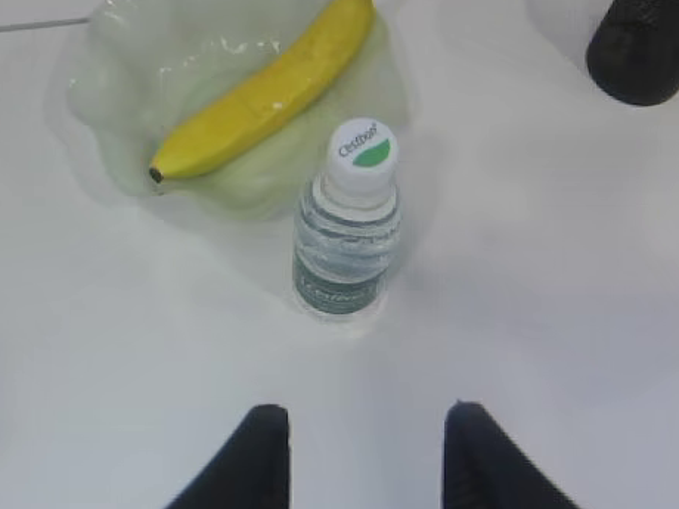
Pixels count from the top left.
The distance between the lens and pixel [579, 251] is 504mm.
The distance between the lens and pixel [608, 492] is 438mm.
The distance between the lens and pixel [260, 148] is 516mm.
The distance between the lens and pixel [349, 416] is 444mm.
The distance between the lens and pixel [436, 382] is 457mm.
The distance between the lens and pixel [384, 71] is 524mm.
